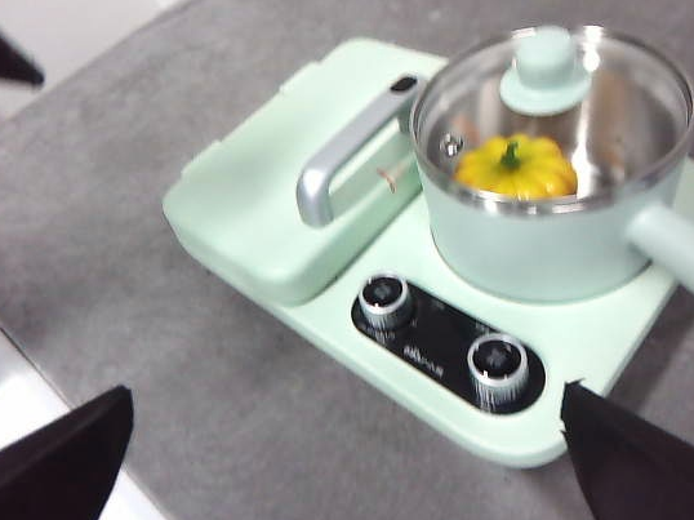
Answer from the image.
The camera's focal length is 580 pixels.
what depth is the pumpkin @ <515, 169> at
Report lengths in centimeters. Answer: Approx. 37.0 cm
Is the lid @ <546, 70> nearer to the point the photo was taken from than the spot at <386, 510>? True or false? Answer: True
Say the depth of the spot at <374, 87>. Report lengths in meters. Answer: Approx. 0.493 m
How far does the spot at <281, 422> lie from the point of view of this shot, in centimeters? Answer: Approx. 41.6 cm
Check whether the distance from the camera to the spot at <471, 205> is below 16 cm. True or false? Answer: False
